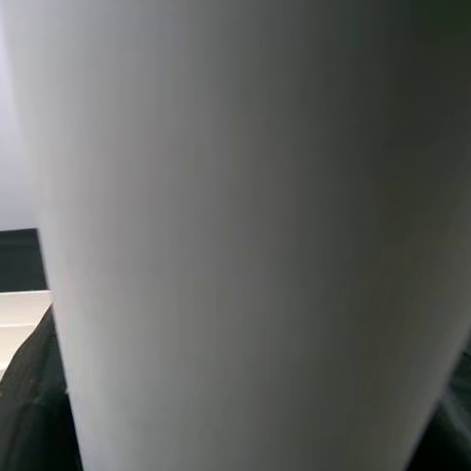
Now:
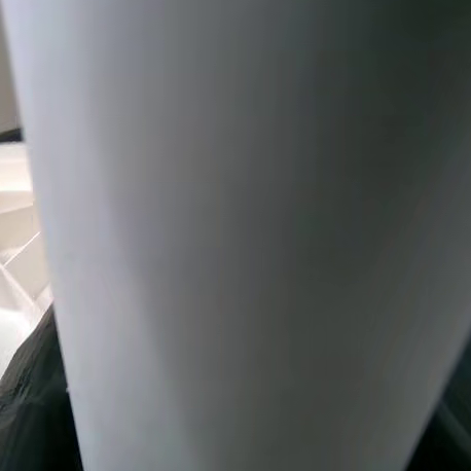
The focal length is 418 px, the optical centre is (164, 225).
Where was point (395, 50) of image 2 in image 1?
out of view
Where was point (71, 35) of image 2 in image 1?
out of view
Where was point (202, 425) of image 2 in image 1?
out of view
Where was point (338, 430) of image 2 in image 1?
out of view
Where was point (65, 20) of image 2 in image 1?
out of view
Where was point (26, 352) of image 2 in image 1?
on the gripper
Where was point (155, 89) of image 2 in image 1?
out of view
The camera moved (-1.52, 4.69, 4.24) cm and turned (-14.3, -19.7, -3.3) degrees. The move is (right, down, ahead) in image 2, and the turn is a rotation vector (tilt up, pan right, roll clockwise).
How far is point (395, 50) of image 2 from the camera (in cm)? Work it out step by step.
Match in image 1: out of view, so can't triangulate
Depth by eye ≈ 3.9 cm
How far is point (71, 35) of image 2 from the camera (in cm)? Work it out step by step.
Match in image 1: out of view, so can't triangulate
Depth by eye ≈ 4.5 cm
